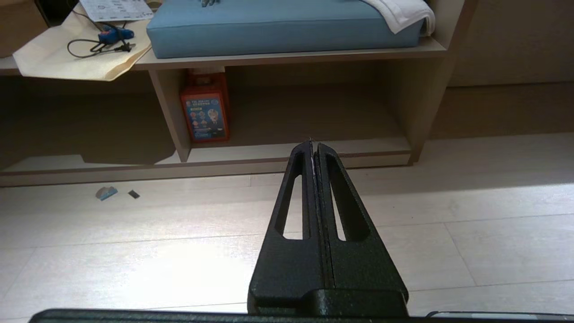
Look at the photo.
Which is closer to the camera if you compare the point at x=169, y=241 and the point at x=124, y=69?
the point at x=124, y=69
Note to self: check how much farther the point at x=94, y=147 is from the camera than the point at x=424, y=54. (in centimetres)
~25.4 centimetres
What's the range from the camera to the point at x=286, y=102? (in centimetres)
~122.3 centimetres
What's the depth to the point at x=221, y=52? (in centimetres)
~76.4 centimetres
I want to know how far the point at x=169, y=241 is from the point at x=429, y=37. (in centimetres)
~95.0 centimetres
How far off is the point at x=429, y=37 from whoever took this picture? (in centimetres)
~82.4 centimetres
